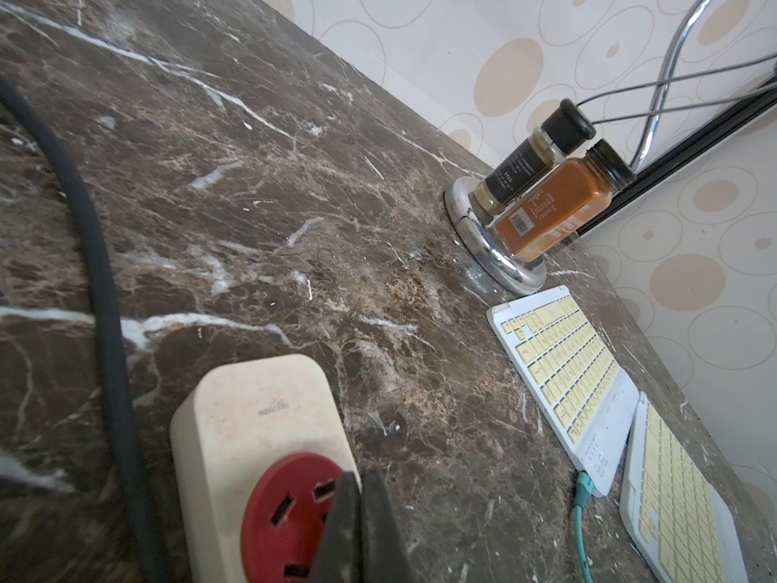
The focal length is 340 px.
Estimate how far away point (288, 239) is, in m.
0.190
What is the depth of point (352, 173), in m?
0.273
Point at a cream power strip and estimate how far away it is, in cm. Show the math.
Pixel: (259, 413)
Opposite edges: (179, 493), (355, 464)
Span in pixels = √((355 - 179)² + (493 - 464)²) = 178 px
Actual span ≈ 5.2 cm
Distance = focal length × actual span / span in pixels = 340 × 5.2 / 178 = 9.9 cm
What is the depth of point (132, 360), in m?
0.114
